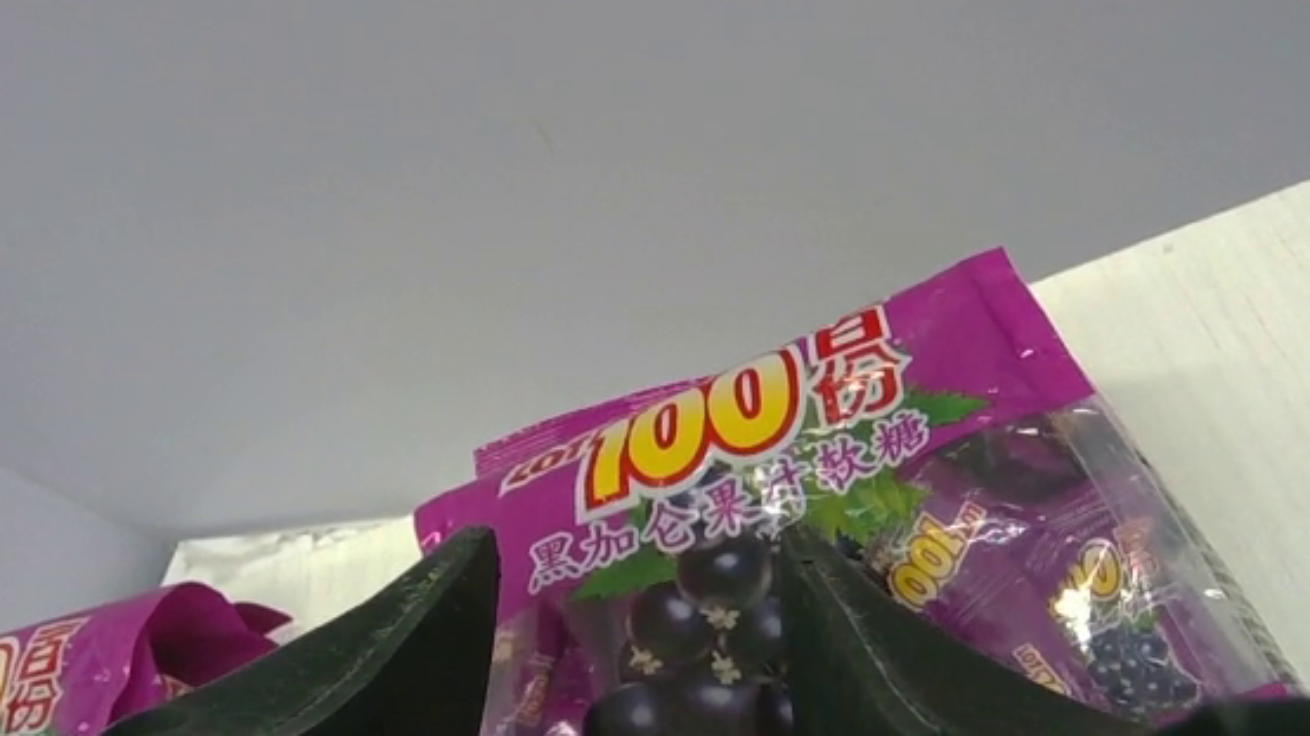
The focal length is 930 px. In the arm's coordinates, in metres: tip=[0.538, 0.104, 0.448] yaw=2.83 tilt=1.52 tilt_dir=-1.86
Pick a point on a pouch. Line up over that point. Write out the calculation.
Pouch: pixel (857, 420)
Where the gripper would land: (653, 565)
Offset right in the picture ~ 0.036 m
Offset up in the picture ~ 0.021 m
Picture right, in the arm's axes = (cos(yaw), sin(yaw)) = (cos(2.83), sin(2.83)) = (-0.952, 0.307)
Picture up, in the arm's axes = (-sin(yaw), cos(yaw)) = (-0.307, -0.952)
Move = offset right * picture right + offset up * picture up = 0.036 * (-0.952, 0.307) + 0.021 * (-0.307, -0.952) = (-0.041, -0.009) m
Target = tip + move = (0.538, 0.104) + (-0.041, -0.009) = (0.497, 0.095) m
Distance to move = sqrt((-0.041)**2 + (-0.009)**2) = 0.042 m
Lined up before moving (within 0.02 m)? 0.042 >= 0.02, so no
